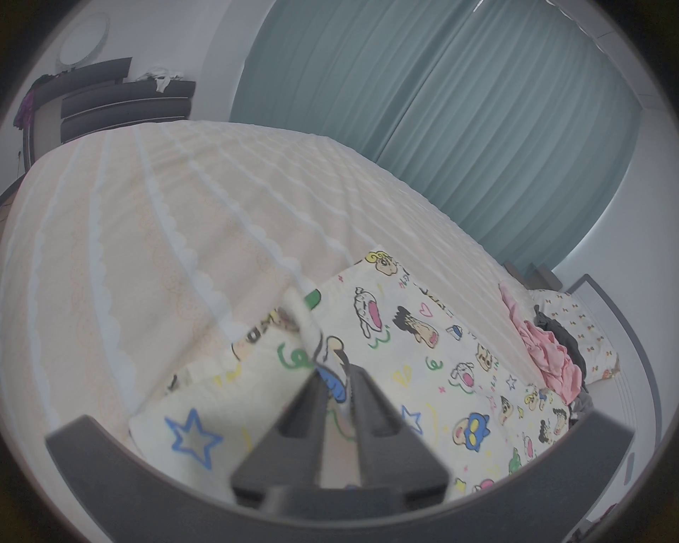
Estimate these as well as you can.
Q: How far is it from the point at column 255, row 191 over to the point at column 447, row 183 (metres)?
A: 1.31 metres
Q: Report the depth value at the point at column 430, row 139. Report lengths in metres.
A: 0.98 metres
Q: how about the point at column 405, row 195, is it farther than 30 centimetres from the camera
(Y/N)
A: Y
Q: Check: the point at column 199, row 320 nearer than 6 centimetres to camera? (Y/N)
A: N
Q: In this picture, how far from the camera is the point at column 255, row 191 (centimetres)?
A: 24 centimetres
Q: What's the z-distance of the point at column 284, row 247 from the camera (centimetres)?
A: 19 centimetres
